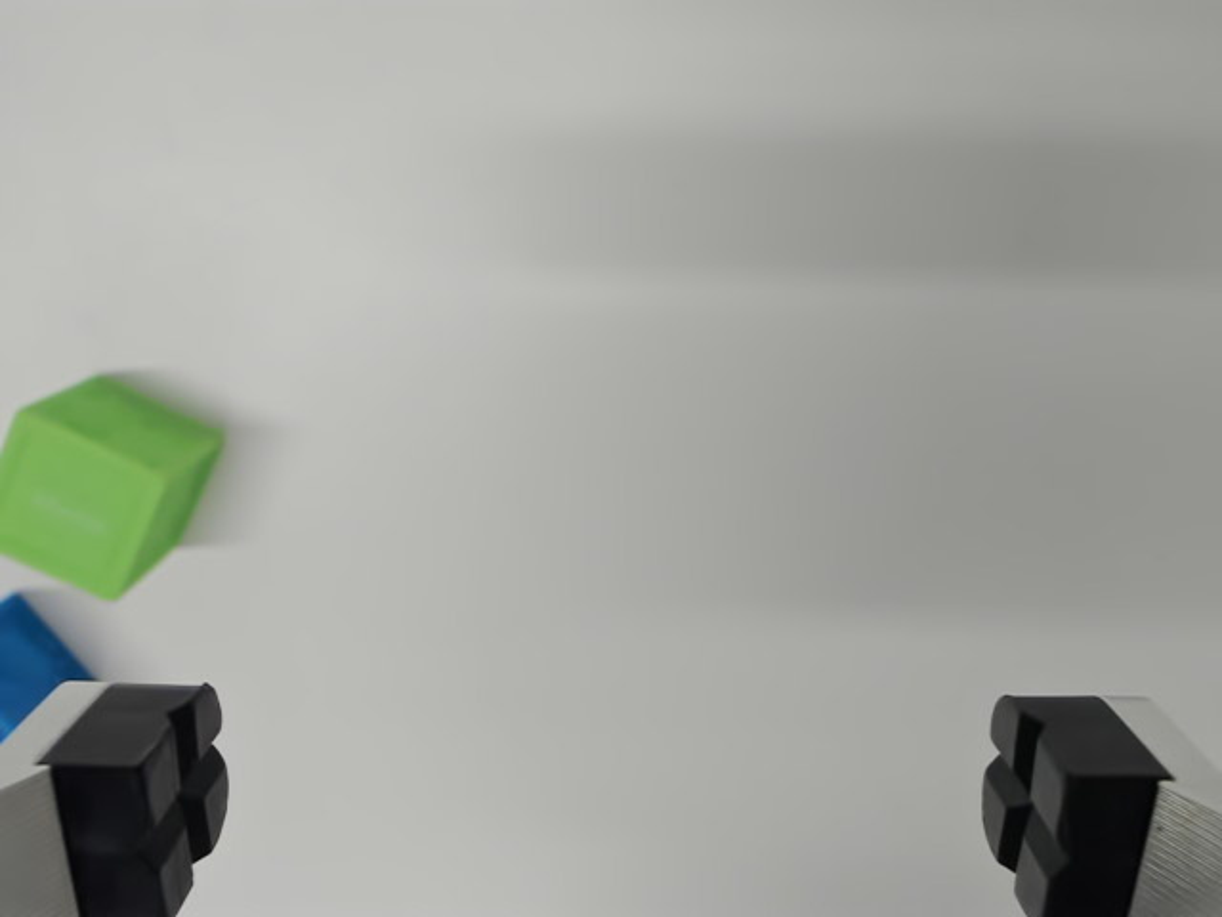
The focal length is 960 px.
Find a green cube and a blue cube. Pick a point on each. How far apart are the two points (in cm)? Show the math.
Green cube: pixel (104, 469), depth: about 33.3 cm
Blue cube: pixel (35, 663), depth: about 39.2 cm
Gap across the image: about 9.9 cm
Depth gap = 39.2 - 33.3 = 5.9 cm
Distance = sqrt(gap across the image^2 + depth gap^2) = sqrt(9.9^2 + 5.9^2) = 11.5 cm
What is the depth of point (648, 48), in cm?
34.4
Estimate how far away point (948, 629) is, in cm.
41.1
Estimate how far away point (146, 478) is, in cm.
33.5
